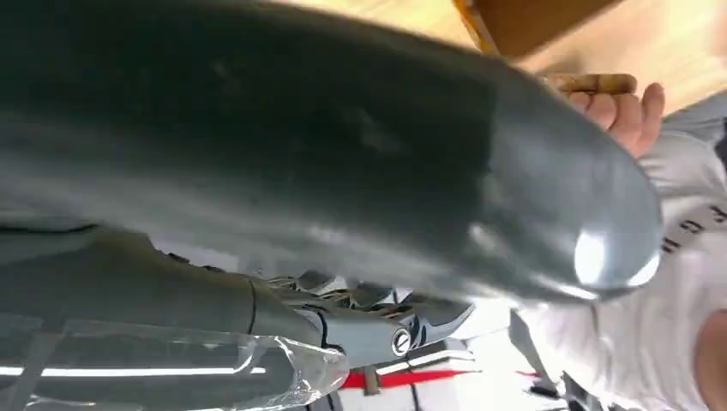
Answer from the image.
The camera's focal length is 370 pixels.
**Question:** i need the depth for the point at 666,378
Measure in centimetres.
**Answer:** 56.3 cm

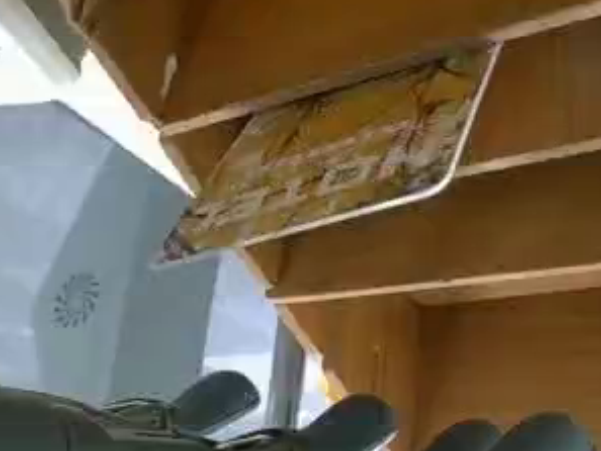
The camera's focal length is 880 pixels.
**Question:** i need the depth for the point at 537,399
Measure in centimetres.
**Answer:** 23.4 cm

